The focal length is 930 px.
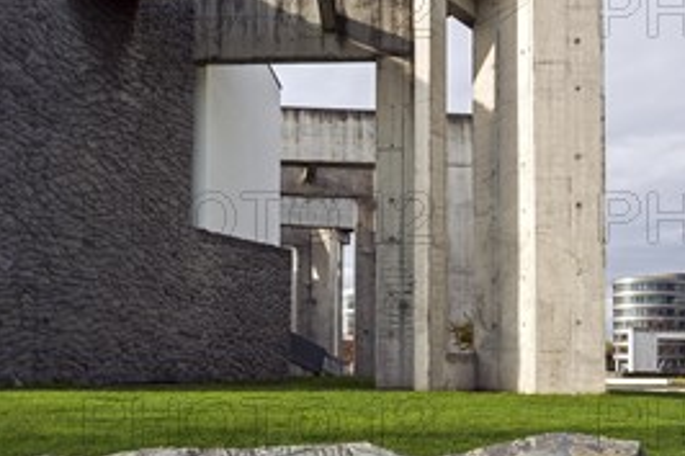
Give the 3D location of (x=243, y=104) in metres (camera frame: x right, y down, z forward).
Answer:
(-3.13, -3.87, 29.71)

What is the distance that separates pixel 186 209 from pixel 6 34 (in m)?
7.39

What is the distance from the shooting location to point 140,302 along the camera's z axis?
73.8 ft

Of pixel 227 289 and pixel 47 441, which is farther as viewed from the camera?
pixel 227 289

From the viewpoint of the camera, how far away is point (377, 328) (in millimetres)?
22054

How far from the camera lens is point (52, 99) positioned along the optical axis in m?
20.4

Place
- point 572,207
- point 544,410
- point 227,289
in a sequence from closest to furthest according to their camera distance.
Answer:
1. point 544,410
2. point 572,207
3. point 227,289

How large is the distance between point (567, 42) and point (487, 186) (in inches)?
134

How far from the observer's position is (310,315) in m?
45.9

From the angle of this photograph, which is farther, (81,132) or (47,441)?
(81,132)

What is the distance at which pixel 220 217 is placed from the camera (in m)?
27.6

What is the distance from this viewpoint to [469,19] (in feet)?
71.2

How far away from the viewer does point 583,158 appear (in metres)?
18.6

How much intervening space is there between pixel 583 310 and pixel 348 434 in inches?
411

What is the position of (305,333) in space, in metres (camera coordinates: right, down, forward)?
(-1.81, 5.13, 44.90)

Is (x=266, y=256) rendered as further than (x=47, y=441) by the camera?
Yes

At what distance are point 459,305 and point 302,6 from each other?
1403cm

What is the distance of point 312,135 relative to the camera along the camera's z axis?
35.5 m

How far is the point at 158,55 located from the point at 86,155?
4.40 m

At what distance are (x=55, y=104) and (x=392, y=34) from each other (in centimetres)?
886

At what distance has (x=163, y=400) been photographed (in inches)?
543

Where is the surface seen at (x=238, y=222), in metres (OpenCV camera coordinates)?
(-3.27, -0.14, 29.26)

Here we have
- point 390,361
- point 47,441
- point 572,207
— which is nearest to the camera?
point 47,441
